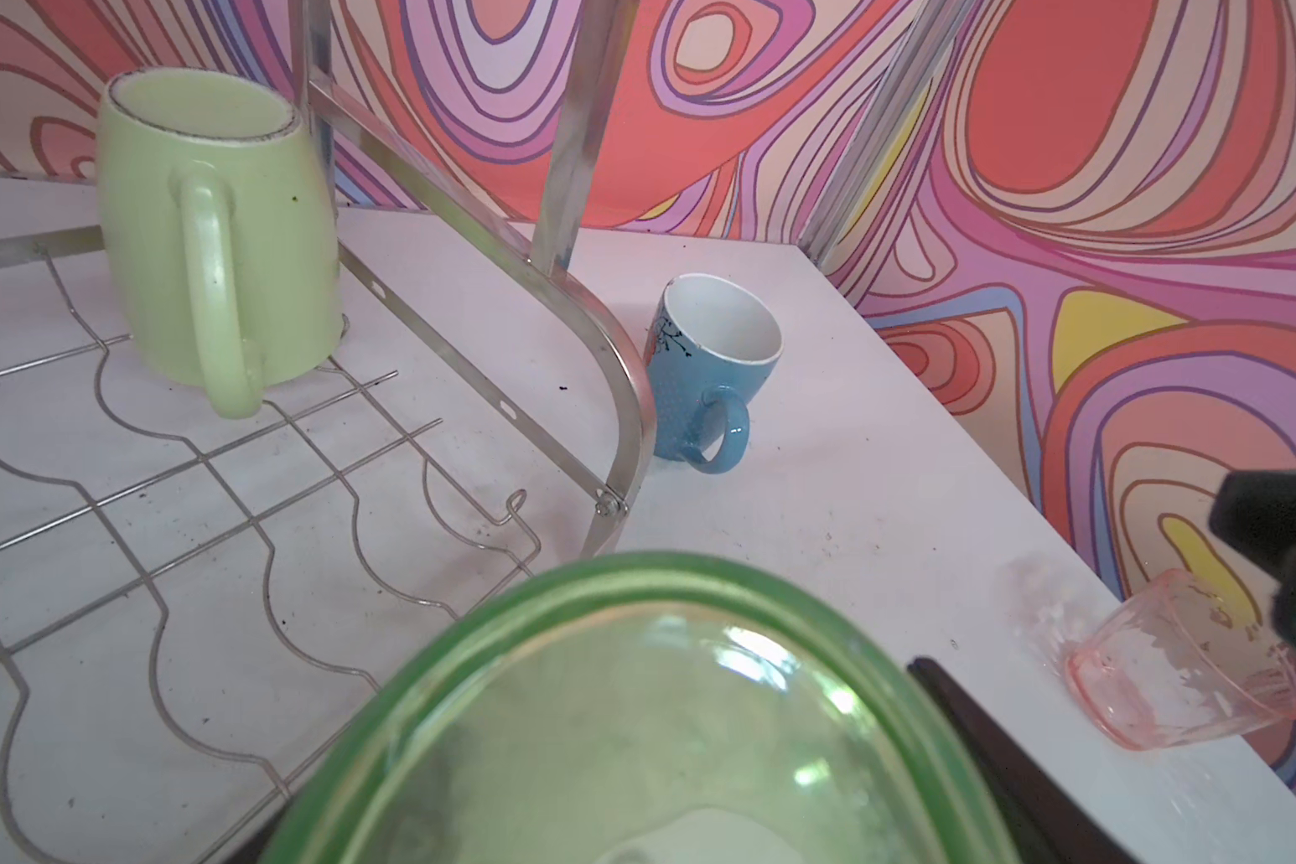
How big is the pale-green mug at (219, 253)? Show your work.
Physical span ≈ 12.6 cm
Edges: (207, 71), (230, 416)
Apparent span = √((230 - 207)² + (416 - 71)²) = 346 px
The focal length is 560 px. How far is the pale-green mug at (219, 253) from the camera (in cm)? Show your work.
Depth = focal length · physical span / apparent span = 560 · 12.6 / 346 = 20.4 cm
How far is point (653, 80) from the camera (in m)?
0.55
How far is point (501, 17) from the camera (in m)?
0.46
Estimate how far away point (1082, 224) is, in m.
0.53
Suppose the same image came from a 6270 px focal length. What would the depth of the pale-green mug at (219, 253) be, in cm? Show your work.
Depth = focal length · physical span / apparent span = 6270 · 12.6 / 346 = 228.3 cm
